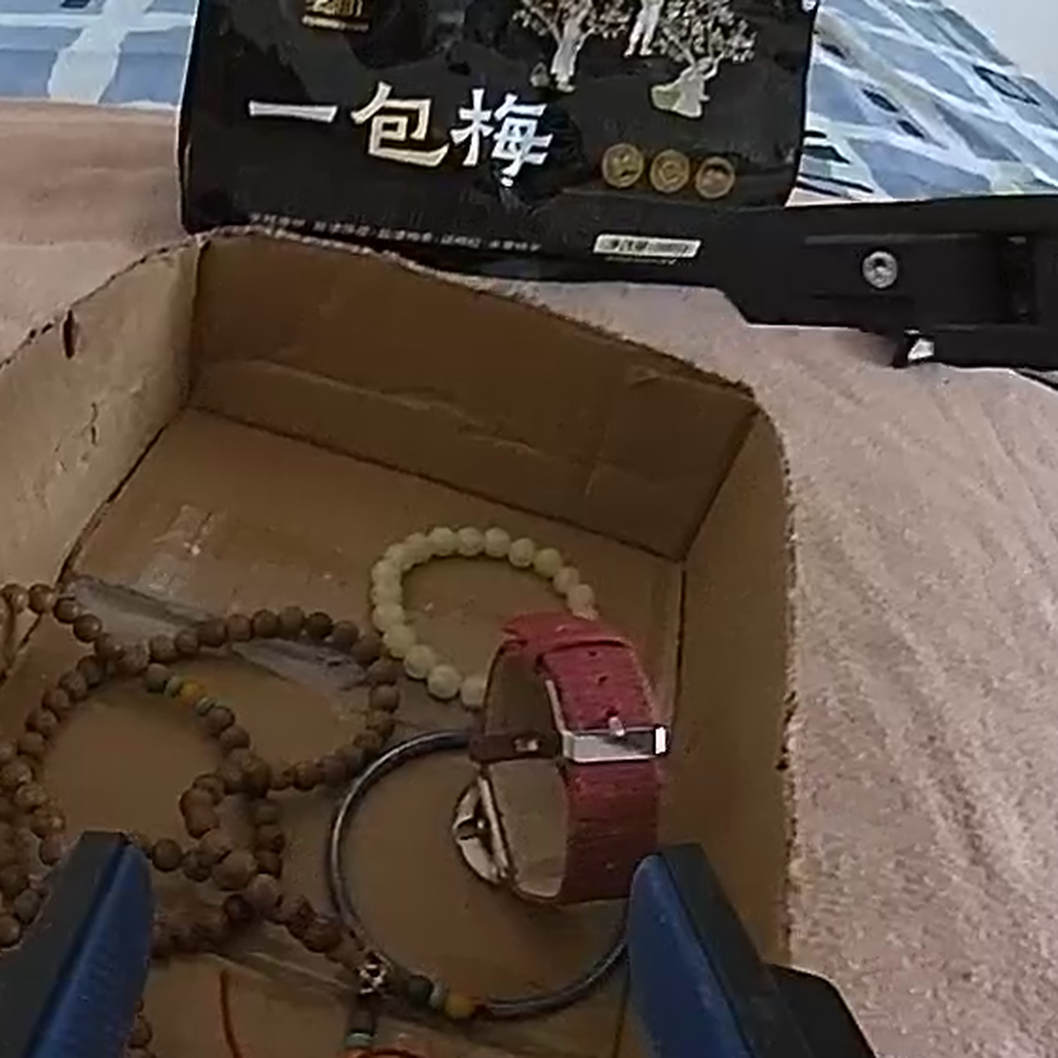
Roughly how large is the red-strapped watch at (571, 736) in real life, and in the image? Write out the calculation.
Physical span: about 5.7 cm
Edges: (546, 903), (589, 619)
Apparent span = sqrt((589 - 546)^2 + (903 - 619)^2) = 287 px
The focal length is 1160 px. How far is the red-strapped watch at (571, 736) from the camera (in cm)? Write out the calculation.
Distance = focal length * physical span / apparent span = 1160 * 5.7 / 287 = 23.0 cm
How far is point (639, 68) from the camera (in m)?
0.40
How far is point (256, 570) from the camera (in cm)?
29.4
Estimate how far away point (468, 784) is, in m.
0.26
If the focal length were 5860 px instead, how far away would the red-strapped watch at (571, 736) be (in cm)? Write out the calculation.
Distance = focal length * physical span / apparent span = 5860 * 5.7 / 287 = 116.4 cm
